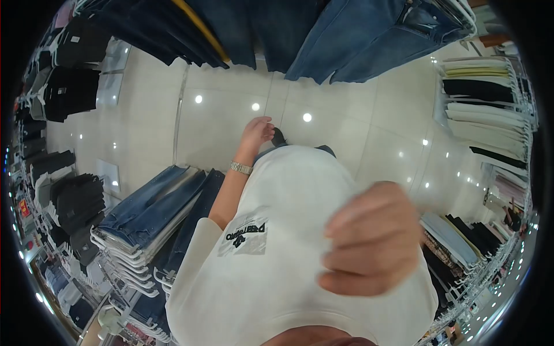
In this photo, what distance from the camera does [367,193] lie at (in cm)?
12.0

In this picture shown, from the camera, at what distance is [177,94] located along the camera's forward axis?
1349mm

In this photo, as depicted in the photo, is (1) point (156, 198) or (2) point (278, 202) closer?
(2) point (278, 202)

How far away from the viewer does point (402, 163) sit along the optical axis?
1.468 metres

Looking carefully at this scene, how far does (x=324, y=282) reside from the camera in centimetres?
10.3

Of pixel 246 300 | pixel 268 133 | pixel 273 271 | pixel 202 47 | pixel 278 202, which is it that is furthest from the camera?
pixel 202 47

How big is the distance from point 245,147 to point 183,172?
3.515 feet

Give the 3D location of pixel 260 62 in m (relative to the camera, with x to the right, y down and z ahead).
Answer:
(-0.115, -0.809, 1.151)

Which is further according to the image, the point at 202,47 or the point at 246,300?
the point at 202,47

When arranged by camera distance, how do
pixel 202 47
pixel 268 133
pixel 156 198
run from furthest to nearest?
pixel 156 198, pixel 202 47, pixel 268 133

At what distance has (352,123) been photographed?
1.382 meters

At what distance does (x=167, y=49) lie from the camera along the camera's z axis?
26.69 inches

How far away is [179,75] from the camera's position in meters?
1.287

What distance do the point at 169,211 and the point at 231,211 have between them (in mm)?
586

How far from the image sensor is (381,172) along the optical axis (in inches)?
56.50

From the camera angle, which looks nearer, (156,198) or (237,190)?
(237,190)

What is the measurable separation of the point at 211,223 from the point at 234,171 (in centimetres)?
15.7

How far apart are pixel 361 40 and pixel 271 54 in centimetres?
50.9

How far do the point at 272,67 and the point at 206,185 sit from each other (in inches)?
35.31

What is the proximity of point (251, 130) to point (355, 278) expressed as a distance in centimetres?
45.6

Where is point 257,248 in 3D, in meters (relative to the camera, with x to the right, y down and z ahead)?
(-0.025, 0.104, 0.218)

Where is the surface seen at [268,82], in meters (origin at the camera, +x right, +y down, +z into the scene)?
(-0.070, -0.771, 1.413)

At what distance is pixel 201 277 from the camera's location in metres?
0.199
